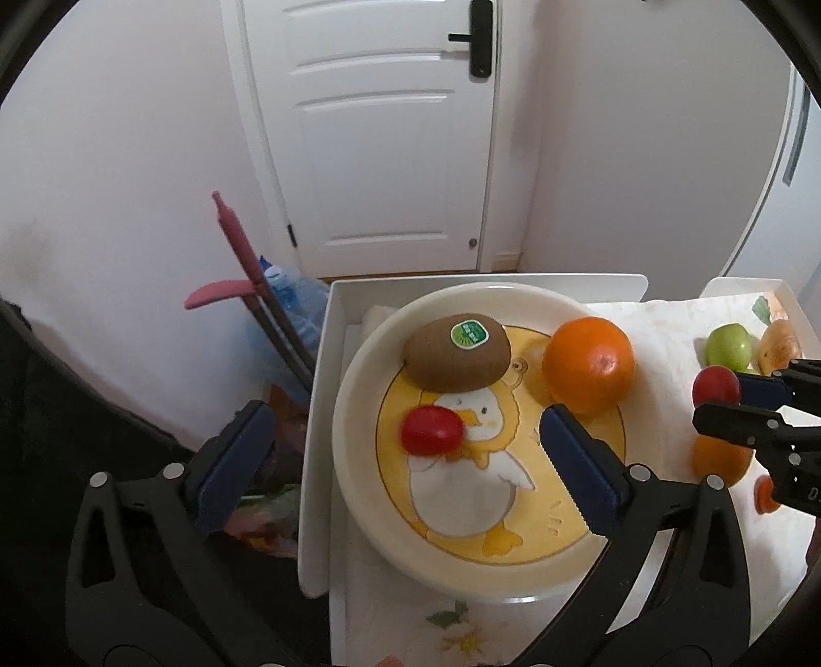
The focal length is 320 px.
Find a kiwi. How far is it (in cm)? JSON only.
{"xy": [457, 353], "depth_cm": 16.8}
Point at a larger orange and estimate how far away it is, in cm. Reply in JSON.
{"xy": [588, 362], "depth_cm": 15.0}
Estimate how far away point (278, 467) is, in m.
0.647
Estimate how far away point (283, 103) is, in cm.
76.0
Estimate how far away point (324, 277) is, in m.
1.335
